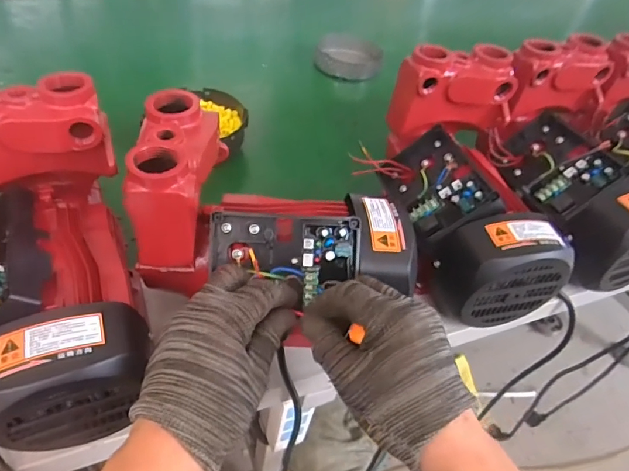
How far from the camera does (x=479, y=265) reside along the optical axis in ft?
1.353

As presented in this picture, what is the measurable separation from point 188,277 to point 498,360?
1210mm

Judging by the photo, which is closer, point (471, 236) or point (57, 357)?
point (57, 357)

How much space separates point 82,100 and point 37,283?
151 mm

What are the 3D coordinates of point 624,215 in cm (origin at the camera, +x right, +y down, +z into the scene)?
(31.2, -2.0, 47.5)

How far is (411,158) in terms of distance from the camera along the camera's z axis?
1.685 feet

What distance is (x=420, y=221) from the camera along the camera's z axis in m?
0.454

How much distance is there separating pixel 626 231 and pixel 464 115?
0.646 feet

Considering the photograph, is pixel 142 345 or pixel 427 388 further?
pixel 142 345

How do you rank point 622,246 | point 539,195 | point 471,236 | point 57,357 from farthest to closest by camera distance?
1. point 539,195
2. point 622,246
3. point 471,236
4. point 57,357

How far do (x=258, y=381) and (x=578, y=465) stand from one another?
1182 mm

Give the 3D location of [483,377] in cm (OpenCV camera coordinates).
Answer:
(49.6, 42.0, 135.4)

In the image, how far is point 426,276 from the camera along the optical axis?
0.494 meters

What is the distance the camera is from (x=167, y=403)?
259mm

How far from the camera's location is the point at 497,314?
0.455 m

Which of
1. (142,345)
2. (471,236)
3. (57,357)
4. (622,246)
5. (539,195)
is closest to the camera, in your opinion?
(57,357)

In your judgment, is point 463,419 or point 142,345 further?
point 142,345

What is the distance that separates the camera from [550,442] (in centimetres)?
121.6

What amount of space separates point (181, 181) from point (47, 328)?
0.132 metres

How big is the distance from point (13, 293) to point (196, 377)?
0.138m

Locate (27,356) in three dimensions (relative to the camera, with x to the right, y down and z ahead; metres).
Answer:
(-0.185, 0.078, 0.270)

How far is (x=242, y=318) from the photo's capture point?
11.39 inches

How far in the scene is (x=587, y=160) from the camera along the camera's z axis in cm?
50.3
